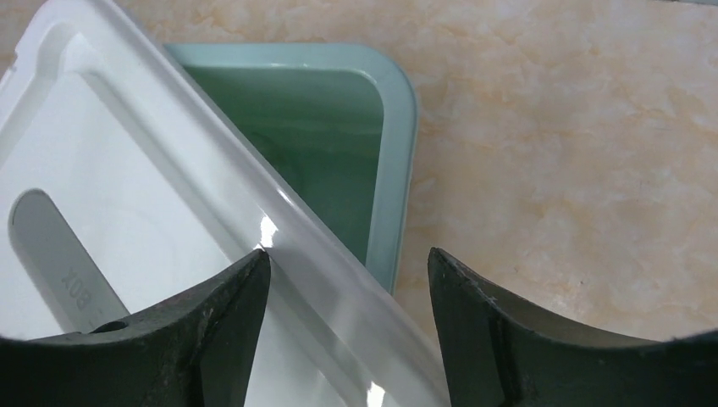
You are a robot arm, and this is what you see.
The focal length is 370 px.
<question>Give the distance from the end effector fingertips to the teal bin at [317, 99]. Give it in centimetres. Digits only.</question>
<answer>9.3</answer>
